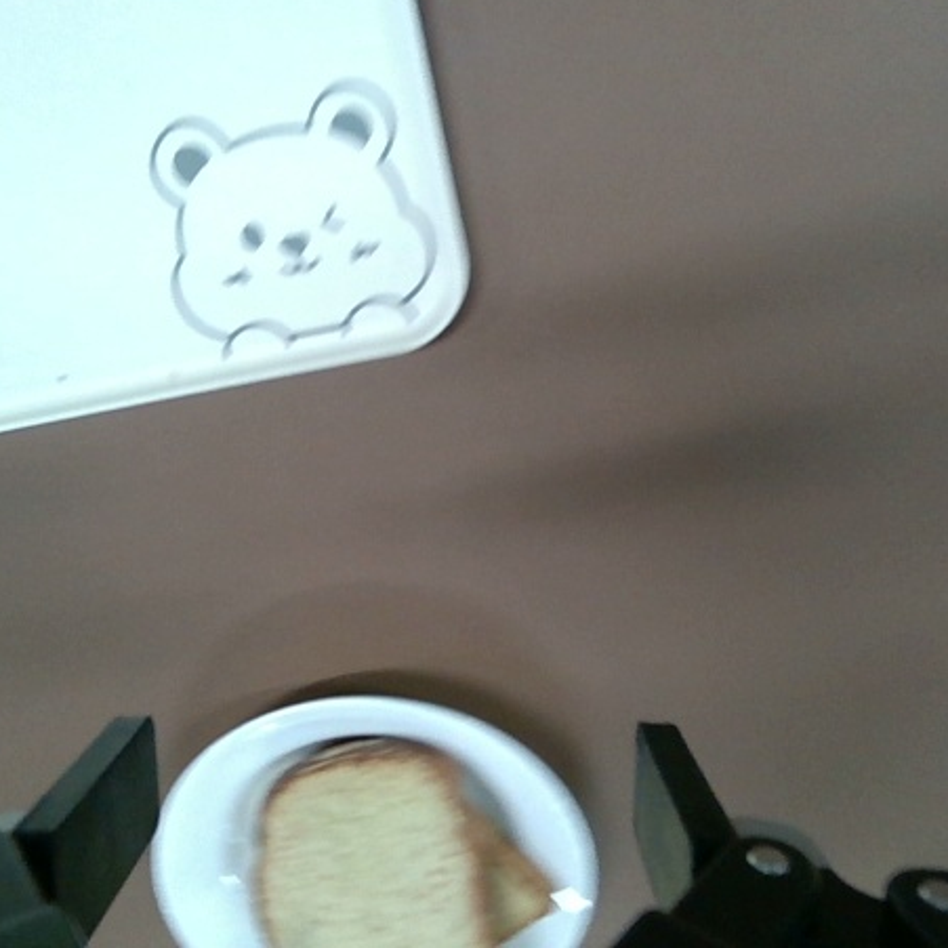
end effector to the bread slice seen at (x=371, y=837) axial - 21 centimeters.
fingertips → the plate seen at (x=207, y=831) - 31 centimeters.
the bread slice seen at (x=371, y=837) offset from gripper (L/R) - Left 3 centimeters.
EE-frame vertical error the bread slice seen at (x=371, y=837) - Down 15 centimeters.
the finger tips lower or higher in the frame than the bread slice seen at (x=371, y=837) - Higher.
